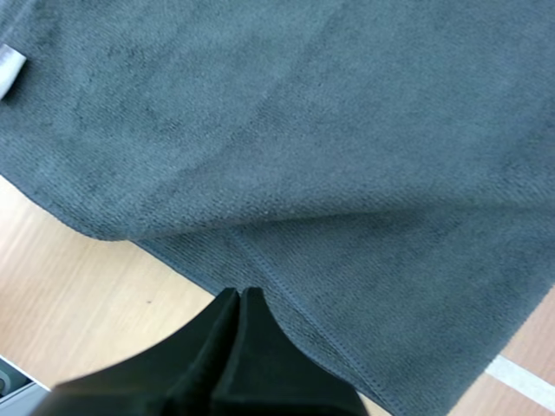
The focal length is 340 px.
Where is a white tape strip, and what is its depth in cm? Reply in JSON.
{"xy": [526, 383], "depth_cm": 17.9}
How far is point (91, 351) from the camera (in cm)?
19.3
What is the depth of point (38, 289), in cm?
19.8
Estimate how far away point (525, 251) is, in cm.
17.9
